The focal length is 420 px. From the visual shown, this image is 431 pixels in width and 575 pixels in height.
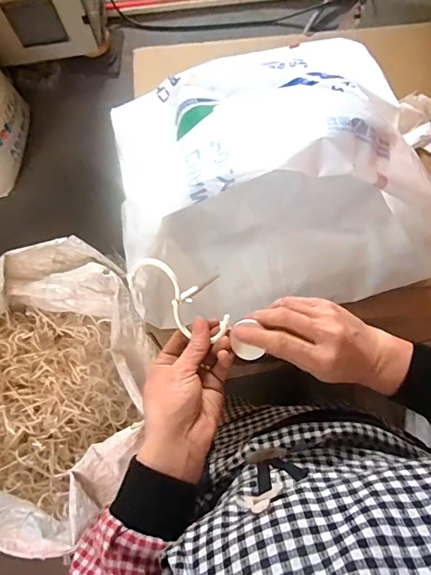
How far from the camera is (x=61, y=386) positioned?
1.176 meters

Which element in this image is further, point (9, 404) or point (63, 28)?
point (63, 28)

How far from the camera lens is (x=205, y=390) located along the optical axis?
39.5 centimetres

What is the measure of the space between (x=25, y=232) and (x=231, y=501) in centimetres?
162.0

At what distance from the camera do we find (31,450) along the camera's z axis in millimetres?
1123

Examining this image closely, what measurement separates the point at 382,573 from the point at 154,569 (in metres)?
0.184

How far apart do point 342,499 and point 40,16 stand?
59.76 inches

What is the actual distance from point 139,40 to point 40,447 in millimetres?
1565

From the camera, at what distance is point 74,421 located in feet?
3.872

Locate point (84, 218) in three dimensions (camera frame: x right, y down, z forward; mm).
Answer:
(-576, -299, 1888)

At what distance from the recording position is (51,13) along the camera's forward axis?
130.9cm

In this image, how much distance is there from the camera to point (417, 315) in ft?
2.270

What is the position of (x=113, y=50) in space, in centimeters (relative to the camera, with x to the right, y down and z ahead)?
(-39.8, -92.2, 171.4)

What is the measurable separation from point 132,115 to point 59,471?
0.930 m

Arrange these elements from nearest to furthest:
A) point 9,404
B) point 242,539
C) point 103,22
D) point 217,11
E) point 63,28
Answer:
point 242,539 < point 9,404 < point 63,28 < point 103,22 < point 217,11

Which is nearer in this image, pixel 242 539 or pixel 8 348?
pixel 242 539

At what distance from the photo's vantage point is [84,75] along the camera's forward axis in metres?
1.688

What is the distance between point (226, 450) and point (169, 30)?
5.999 feet

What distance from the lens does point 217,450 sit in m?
0.522

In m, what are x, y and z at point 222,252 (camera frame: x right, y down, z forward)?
(0.012, -0.054, 0.674)

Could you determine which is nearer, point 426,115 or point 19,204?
point 426,115

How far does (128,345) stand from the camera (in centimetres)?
102.6

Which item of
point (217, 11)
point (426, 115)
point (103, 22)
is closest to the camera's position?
point (426, 115)
